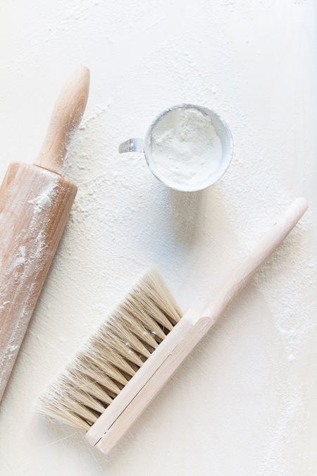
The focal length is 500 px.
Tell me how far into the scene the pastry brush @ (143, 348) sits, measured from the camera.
The depth is 465 mm.

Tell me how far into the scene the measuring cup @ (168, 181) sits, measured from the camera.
The depth is 455 mm.

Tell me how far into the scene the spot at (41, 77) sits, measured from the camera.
The depth is 501 mm.

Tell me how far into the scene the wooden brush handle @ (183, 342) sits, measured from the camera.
The depth is 453 mm.

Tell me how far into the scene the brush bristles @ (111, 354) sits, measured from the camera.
The depth is 464 mm.

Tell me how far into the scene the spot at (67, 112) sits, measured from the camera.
The depth is 441 mm.

